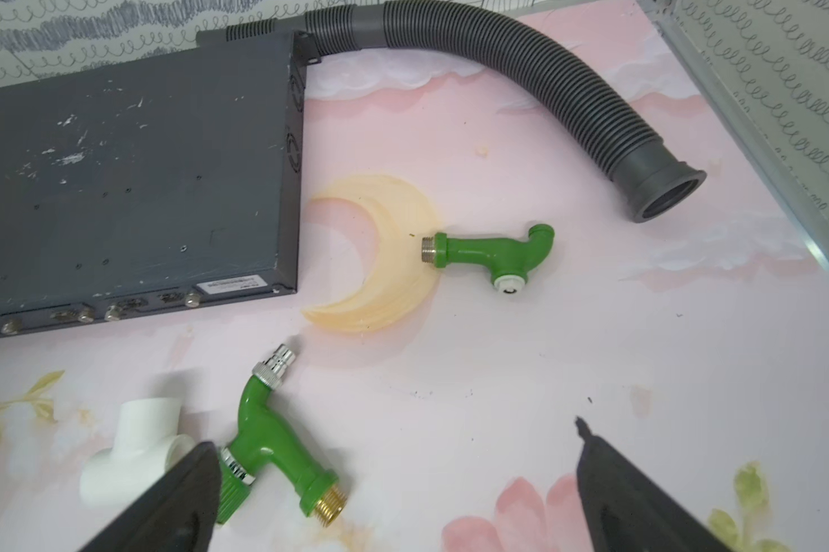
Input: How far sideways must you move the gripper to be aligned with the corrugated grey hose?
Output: 7.8 cm to the right
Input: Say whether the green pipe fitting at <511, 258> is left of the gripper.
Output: no
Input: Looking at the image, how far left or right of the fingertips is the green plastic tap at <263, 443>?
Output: 8.9 cm to the left
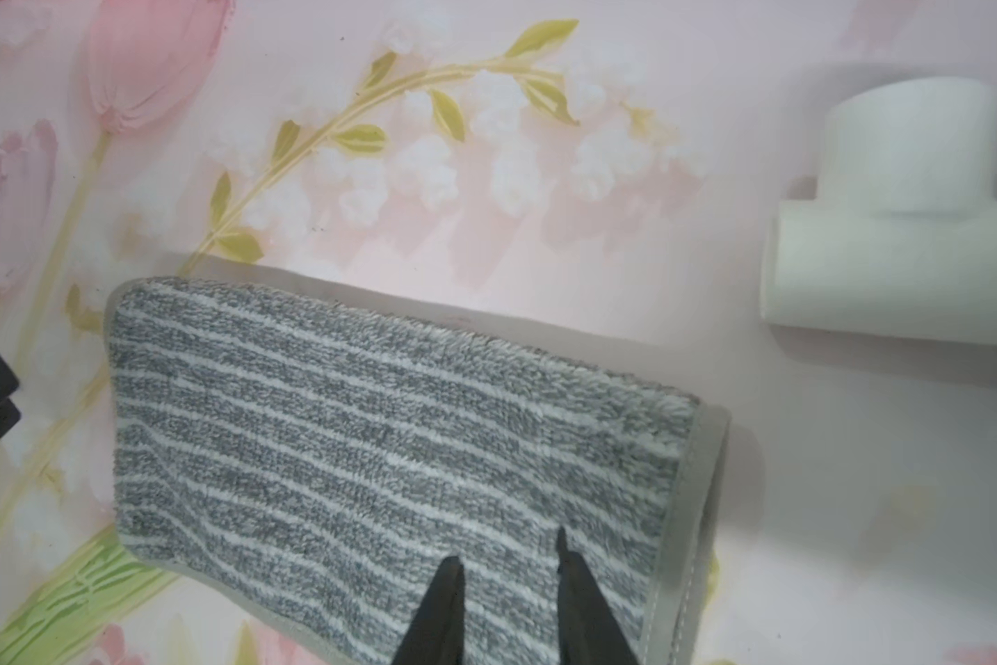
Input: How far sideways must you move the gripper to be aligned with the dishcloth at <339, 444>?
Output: 6.8 cm to the left
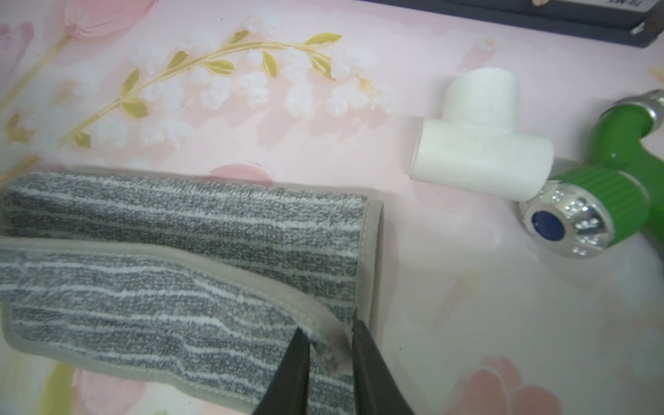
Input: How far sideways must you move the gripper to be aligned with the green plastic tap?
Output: 11.5 cm to the right
